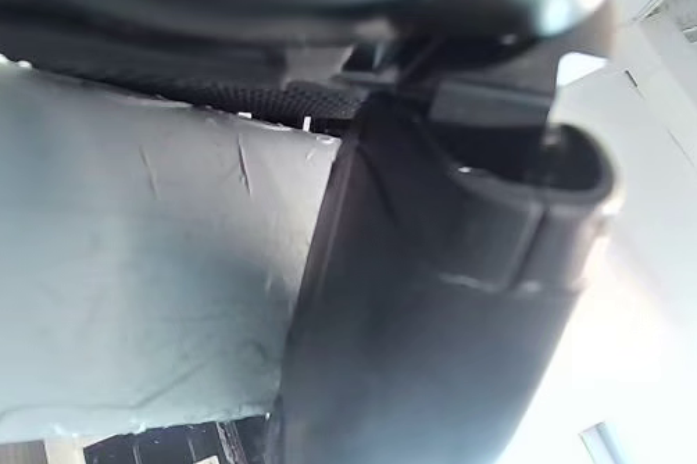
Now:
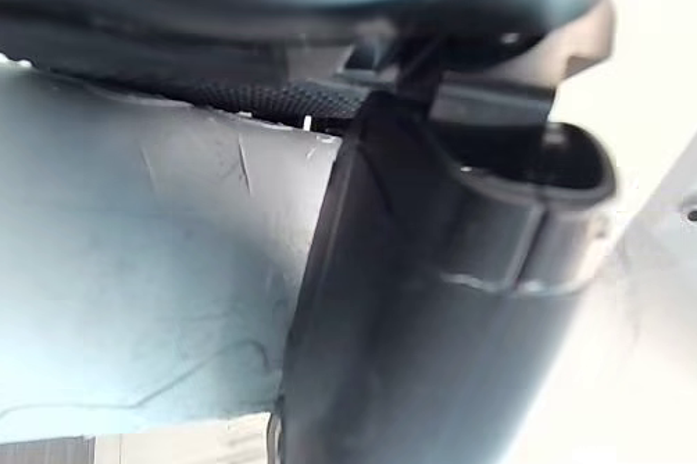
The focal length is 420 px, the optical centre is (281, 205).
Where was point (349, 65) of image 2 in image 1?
on the gripper
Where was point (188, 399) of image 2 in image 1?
moved
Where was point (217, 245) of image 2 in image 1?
moved
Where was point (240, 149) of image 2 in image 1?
moved
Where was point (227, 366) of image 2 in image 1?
moved
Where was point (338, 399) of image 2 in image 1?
on the gripper
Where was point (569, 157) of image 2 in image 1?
on the gripper
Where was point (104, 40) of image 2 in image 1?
on the gripper
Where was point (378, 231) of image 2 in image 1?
on the gripper
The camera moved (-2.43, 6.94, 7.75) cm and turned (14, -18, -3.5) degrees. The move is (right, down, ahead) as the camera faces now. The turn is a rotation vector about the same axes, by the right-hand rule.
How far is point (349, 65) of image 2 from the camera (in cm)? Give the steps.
Same point in image 1: it moves with the camera, so can't triangulate
Depth ≈ 6.8 cm
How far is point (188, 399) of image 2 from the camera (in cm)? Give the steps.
Same point in image 1: it moved, so can't triangulate
Depth ≈ 7.9 cm
